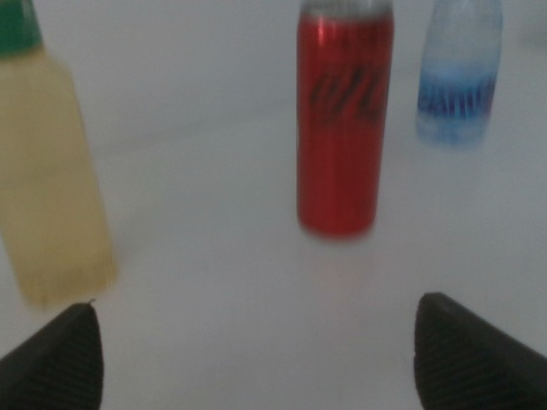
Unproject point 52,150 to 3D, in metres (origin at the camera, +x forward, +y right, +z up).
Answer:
(0.267, -0.117, 0.029)

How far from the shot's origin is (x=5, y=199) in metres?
0.272

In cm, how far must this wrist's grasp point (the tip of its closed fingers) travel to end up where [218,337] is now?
17.6

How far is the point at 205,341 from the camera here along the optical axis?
0.286 meters

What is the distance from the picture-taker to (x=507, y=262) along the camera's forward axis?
0.344 metres

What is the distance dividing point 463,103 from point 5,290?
0.387 meters

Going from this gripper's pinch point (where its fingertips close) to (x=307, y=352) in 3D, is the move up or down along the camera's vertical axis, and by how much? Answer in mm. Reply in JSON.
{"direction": "down", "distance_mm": 48}

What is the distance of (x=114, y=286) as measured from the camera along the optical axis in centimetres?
32.7

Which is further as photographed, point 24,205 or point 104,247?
point 104,247

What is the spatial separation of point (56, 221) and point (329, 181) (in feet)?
0.561

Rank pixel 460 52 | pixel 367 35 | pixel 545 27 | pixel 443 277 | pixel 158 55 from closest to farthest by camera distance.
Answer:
1. pixel 367 35
2. pixel 443 277
3. pixel 460 52
4. pixel 158 55
5. pixel 545 27

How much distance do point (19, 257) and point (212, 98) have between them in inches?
12.24

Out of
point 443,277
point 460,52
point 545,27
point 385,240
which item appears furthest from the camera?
point 545,27

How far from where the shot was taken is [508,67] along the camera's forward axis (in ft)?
2.240

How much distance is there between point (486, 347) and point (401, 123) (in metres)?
0.473

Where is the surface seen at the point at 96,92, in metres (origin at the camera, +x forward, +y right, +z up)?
(0.489, -0.171, 0.108)

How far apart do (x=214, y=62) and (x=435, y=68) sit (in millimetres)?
219

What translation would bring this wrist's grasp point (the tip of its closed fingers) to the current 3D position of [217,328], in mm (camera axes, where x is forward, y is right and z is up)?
(174, -28, -40)

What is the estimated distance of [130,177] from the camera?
453 millimetres

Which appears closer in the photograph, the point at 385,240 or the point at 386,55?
the point at 386,55

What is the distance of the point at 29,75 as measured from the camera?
0.245 meters

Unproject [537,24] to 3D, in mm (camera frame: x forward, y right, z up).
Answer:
(753, 369, 254)

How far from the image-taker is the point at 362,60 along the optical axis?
298 millimetres

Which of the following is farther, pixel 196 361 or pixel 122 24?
pixel 122 24

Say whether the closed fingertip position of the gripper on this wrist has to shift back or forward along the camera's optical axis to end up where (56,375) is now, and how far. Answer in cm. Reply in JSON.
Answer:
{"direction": "back", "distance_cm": 2.8}

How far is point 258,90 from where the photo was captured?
22.84 inches

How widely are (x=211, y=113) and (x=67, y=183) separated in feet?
0.984
